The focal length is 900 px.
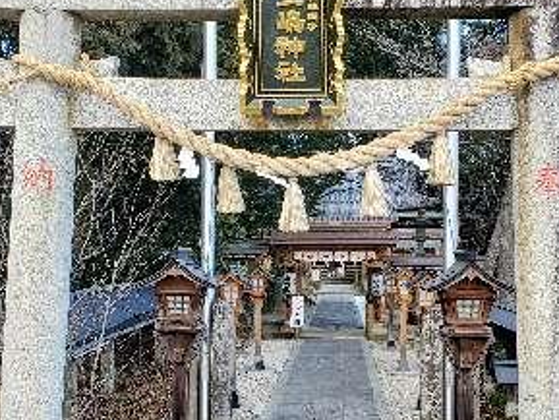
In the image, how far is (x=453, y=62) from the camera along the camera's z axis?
12.5 meters

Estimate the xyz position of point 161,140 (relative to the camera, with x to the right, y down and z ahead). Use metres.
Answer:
(-0.71, -0.41, 5.41)

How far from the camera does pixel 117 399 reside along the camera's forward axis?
44.6 feet

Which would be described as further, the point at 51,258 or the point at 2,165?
the point at 2,165

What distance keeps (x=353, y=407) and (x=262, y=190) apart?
26.3ft

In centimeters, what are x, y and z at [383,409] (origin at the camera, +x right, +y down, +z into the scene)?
(172, 329, 1460)

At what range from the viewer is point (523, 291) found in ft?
17.3

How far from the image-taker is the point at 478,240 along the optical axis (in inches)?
871

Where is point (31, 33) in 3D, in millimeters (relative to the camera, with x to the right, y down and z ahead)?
(-1508, -1065, 5552)

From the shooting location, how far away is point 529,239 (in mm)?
5244

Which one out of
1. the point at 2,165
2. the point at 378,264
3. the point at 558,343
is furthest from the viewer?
the point at 378,264

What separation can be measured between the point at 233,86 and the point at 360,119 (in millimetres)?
792

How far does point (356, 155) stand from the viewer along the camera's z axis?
203 inches

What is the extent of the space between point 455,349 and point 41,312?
561 centimetres

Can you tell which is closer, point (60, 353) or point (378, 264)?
point (60, 353)

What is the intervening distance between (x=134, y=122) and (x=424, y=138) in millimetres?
1758

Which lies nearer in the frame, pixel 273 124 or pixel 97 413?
pixel 273 124

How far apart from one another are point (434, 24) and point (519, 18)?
46.1 feet

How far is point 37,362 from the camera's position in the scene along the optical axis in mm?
5348

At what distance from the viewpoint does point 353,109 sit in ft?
17.9

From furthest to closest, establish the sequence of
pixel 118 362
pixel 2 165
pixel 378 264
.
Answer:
pixel 378 264 > pixel 118 362 > pixel 2 165

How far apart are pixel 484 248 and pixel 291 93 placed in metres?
17.1

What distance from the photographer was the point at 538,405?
513cm
